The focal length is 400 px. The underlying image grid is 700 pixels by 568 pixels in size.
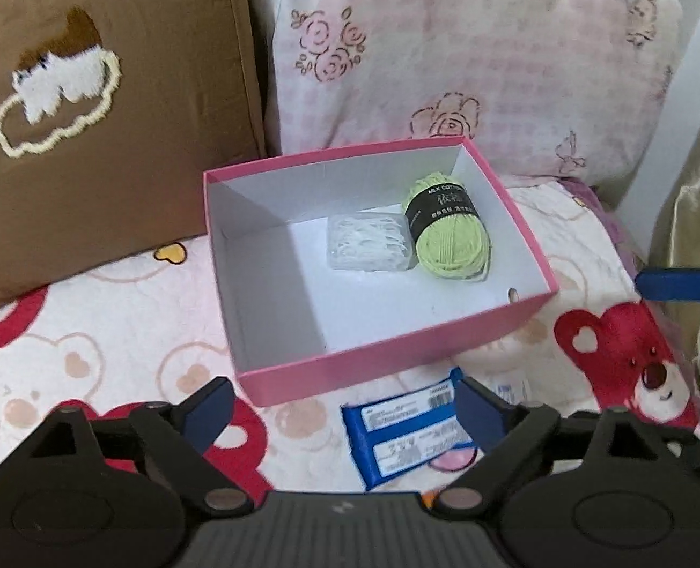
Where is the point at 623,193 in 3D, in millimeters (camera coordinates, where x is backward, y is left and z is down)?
(-877, -738, -247)

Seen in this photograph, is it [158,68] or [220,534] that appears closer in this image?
[220,534]

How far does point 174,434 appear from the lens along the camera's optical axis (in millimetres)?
80

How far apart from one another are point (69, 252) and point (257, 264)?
0.22 metres

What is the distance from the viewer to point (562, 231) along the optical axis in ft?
1.64

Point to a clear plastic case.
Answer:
(372, 243)

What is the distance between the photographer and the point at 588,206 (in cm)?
52.0

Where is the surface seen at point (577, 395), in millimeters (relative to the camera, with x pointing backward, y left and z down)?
(-389, -260, 125)

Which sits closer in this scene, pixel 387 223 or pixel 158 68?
pixel 158 68

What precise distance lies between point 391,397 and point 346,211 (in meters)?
0.23

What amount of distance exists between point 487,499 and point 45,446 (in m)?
0.09

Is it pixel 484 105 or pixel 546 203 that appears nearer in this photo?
pixel 484 105

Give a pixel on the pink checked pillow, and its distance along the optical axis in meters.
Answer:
[469, 67], 0.390 meters

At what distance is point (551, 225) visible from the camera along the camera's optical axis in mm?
503

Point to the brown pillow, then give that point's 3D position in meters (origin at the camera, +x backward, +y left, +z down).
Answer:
(68, 146), at (-0.295, 0.267, -0.133)

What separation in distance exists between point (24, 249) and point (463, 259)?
485 millimetres

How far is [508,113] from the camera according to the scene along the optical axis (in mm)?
448

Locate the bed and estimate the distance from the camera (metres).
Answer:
(96, 335), 0.376 metres

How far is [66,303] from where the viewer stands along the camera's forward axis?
38.7 cm

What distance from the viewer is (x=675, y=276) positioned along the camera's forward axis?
0.520 ft

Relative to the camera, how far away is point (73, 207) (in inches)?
13.21

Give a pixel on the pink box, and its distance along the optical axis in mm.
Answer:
(390,355), 326 mm

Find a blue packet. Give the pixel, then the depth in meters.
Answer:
(405, 436), 0.352 meters
